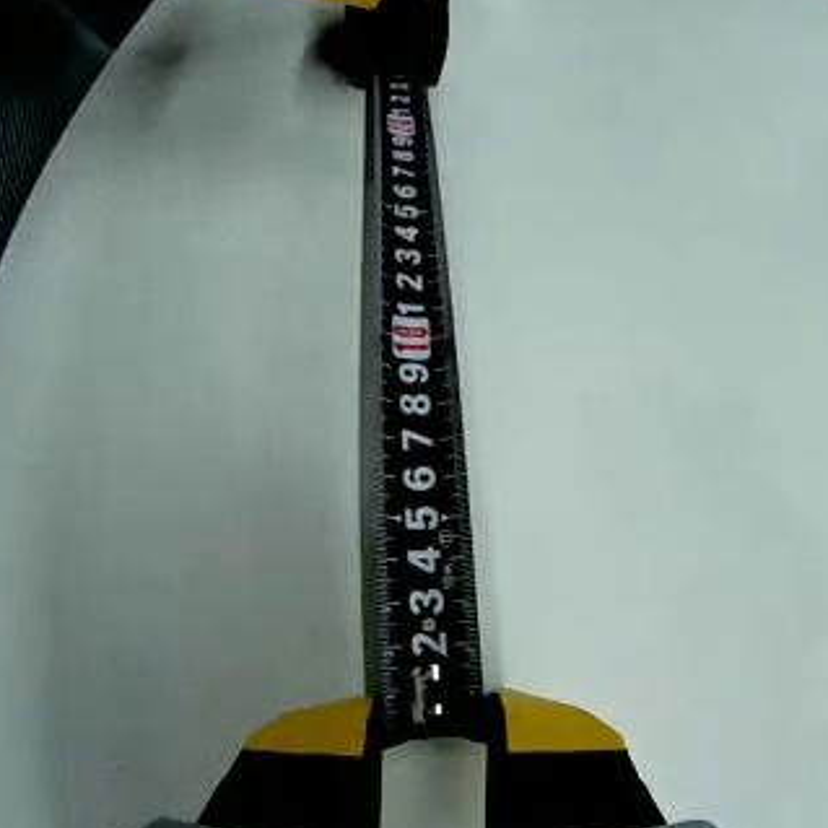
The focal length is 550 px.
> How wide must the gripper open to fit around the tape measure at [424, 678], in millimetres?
It's about 22 mm across.
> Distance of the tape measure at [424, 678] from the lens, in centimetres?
The depth is 10 cm.
